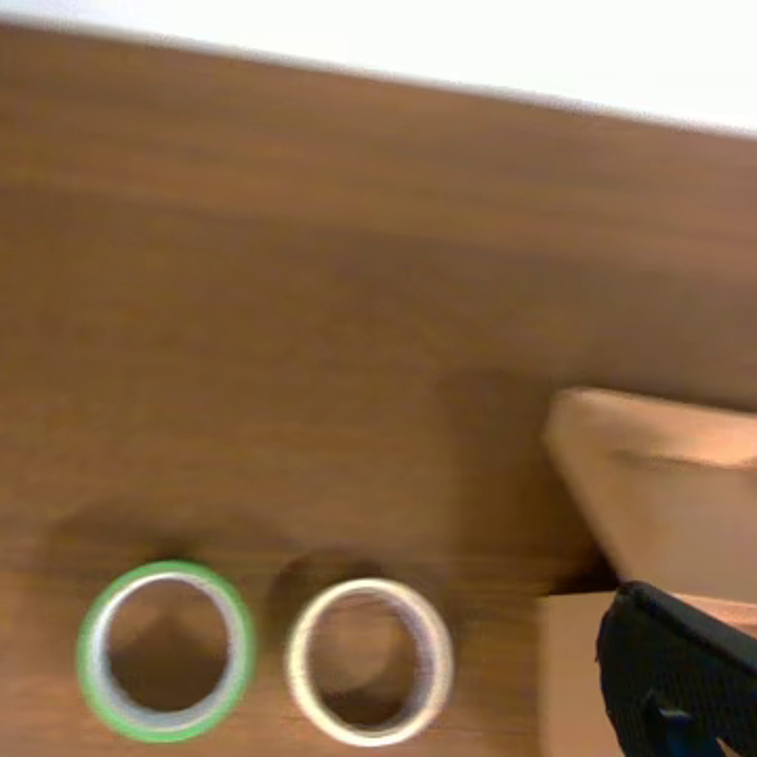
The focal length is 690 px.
Query: gripper pushed 10 in where it points... still short of the green-edged tape roll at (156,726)?
Result: no
Query: How far is the green-edged tape roll displaced sideways from the gripper fingers? Measure in inches.
Result: left 2.6 in
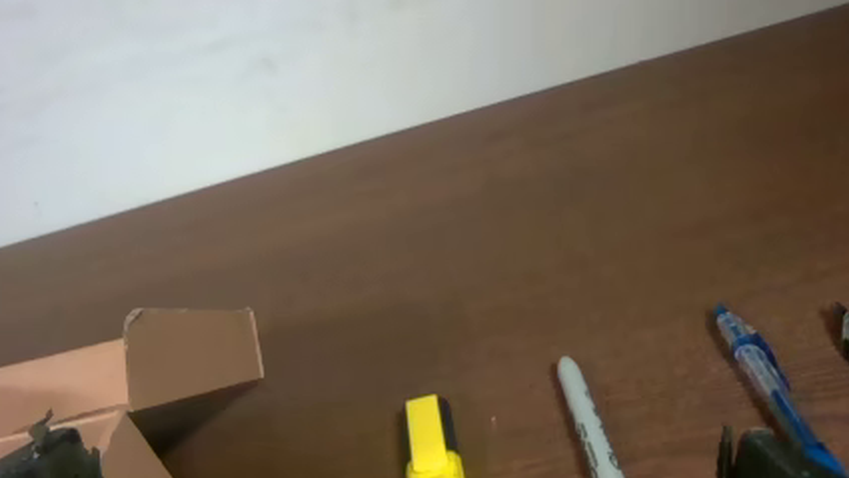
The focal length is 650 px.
Query: gripper pushed 10 in where it points... still short of the blue pen?
Result: no
Query: How far is the blue pen displaced sideways from the gripper fingers? Measure in inches.
Result: right 6.0 in
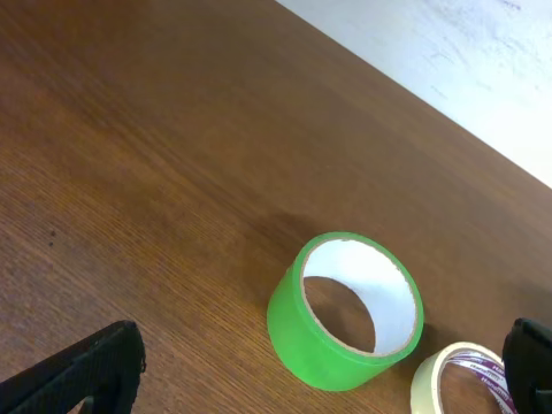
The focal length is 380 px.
Query: gripper pushed 3 in where it points... still short of the green-edged tape roll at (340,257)?
Result: yes
Query: How far is the green-edged tape roll displaced sideways from the gripper fingers? Measure in inches.
Result: right 0.3 in
